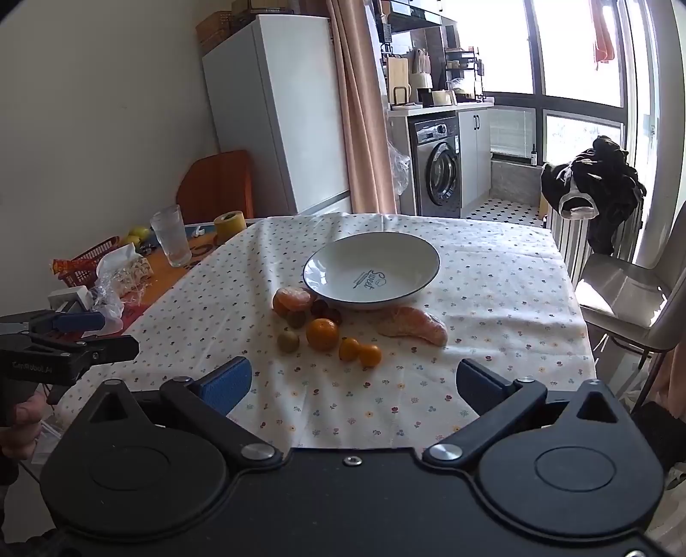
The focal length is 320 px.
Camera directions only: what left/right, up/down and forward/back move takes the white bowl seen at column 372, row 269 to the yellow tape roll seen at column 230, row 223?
Left 34.0 centimeters, up 12.7 centimeters, forward 22.6 centimeters.

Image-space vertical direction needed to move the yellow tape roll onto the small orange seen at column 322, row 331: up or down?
Down.

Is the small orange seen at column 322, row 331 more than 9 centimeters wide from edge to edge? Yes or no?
No.

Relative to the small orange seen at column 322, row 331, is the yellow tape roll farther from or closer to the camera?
Farther.

